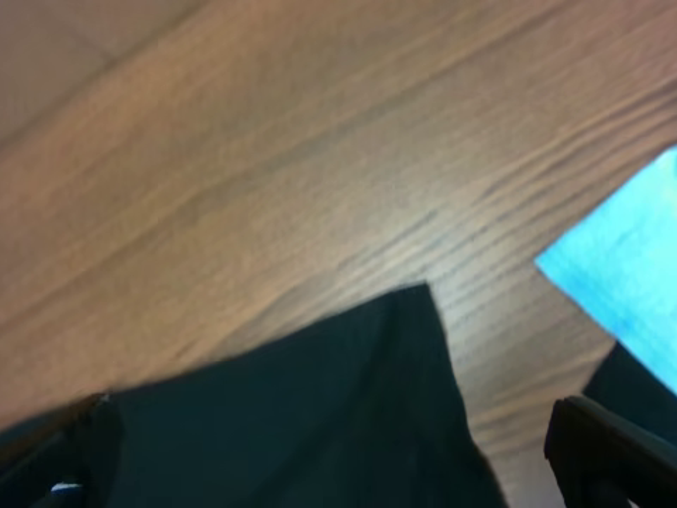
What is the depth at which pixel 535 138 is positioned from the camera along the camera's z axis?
29.0 centimetres

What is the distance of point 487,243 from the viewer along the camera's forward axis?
0.944 feet

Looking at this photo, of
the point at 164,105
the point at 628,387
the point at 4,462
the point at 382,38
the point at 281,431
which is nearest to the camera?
the point at 4,462

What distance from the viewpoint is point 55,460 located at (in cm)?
7.4

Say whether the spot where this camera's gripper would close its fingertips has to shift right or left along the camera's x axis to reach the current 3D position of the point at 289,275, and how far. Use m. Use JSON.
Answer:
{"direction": "left", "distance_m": 0.033}

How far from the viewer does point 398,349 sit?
0.956 feet

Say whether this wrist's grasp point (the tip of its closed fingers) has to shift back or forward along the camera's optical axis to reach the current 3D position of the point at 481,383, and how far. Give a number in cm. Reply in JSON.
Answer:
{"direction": "forward", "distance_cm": 18.0}

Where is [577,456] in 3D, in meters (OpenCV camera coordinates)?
(0.045, 0.038, 0.087)

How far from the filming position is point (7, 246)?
1.302 feet

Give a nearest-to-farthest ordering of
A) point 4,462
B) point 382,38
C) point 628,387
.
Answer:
point 4,462
point 628,387
point 382,38

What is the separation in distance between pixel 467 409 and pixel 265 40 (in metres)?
0.307

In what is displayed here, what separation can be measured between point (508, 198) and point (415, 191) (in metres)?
0.059

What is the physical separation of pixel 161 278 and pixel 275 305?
0.320 ft

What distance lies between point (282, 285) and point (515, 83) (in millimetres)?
206

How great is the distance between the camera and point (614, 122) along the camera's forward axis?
27.9 cm

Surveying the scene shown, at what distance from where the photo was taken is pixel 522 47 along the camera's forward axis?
0.303 m

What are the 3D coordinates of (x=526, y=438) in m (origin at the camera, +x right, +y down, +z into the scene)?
(0.109, 0.106, 0.264)

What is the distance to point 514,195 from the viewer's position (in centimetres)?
28.8

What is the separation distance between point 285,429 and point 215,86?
10.48 inches

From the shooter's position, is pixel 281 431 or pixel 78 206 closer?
pixel 281 431

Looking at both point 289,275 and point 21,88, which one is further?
point 21,88

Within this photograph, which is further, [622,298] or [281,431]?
[281,431]

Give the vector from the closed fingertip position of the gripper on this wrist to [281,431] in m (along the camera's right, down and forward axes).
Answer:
(-0.037, 0.083, 0.208)

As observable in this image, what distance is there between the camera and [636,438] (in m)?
0.072

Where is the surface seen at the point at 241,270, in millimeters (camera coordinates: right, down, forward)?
(-70, 12, 331)

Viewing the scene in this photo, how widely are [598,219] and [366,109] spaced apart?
16.7cm

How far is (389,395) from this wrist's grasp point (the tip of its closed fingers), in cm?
20.4
